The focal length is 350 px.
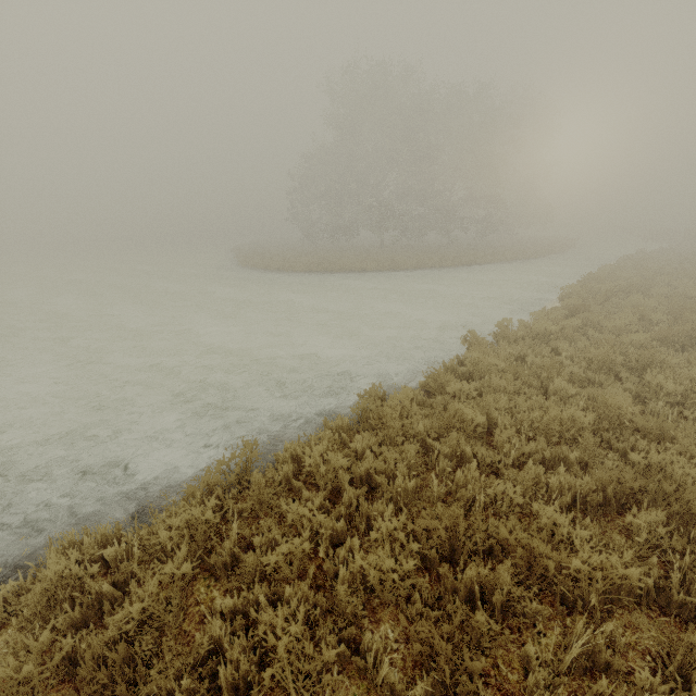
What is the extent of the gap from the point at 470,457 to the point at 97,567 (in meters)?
4.24

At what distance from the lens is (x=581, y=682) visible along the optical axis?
2580 mm

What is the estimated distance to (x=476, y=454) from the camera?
4824mm

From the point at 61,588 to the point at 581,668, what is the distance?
4.26m

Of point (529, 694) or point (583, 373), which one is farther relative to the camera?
point (583, 373)

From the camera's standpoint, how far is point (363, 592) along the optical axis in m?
2.92

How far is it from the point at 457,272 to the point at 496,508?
21.3 m

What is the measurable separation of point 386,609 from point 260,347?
8591mm

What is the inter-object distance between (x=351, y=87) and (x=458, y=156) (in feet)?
36.2

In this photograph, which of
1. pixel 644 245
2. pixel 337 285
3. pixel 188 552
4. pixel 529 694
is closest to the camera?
pixel 529 694

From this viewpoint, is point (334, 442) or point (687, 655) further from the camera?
point (334, 442)

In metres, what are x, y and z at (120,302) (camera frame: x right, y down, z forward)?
(-11.13, -2.20, 17.00)

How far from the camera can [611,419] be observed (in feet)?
17.1

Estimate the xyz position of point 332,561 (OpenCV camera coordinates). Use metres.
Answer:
(-0.14, 1.94, 3.15)

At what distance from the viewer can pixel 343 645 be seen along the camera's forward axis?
261 cm

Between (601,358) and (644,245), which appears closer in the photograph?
(601,358)

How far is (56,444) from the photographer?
6.07m

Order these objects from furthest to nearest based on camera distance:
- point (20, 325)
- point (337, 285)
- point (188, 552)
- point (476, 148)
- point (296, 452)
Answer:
point (476, 148)
point (337, 285)
point (20, 325)
point (296, 452)
point (188, 552)

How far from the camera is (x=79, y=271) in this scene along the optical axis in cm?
3080

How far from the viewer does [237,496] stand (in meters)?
3.97

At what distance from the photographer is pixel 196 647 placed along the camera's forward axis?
262cm
